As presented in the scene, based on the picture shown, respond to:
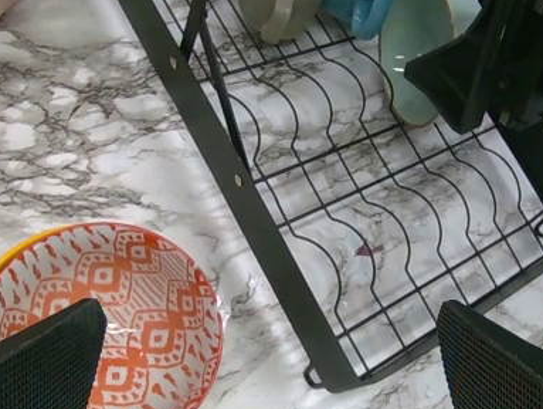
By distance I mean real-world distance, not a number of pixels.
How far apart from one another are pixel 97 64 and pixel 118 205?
11.6cm

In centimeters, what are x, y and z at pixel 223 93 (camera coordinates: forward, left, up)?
(35.7, 3.0, 7.0)

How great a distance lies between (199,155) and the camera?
1.411 feet

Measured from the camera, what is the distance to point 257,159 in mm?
445

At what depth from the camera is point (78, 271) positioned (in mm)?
311

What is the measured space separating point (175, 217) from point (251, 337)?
0.333ft

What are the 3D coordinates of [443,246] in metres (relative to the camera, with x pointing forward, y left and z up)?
(0.469, -0.147, -0.036)

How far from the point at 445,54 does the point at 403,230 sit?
0.150 meters

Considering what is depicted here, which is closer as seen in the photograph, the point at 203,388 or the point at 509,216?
the point at 203,388

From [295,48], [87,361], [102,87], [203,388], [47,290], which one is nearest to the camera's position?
[87,361]

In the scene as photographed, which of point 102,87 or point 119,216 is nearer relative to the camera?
point 119,216

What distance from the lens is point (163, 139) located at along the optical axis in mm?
426

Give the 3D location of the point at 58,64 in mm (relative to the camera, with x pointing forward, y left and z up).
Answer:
(423, 157, 103)

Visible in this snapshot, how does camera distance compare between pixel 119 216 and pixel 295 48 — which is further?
pixel 295 48

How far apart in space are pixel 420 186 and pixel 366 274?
0.342ft

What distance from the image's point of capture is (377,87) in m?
0.516

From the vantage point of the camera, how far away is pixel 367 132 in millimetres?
491

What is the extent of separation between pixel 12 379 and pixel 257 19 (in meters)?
0.391

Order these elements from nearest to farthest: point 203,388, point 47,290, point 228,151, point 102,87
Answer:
point 203,388
point 47,290
point 228,151
point 102,87

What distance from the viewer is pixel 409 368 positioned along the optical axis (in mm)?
415

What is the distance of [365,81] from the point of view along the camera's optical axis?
51.3 cm

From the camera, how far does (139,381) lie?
306 mm

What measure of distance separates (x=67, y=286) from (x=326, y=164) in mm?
236
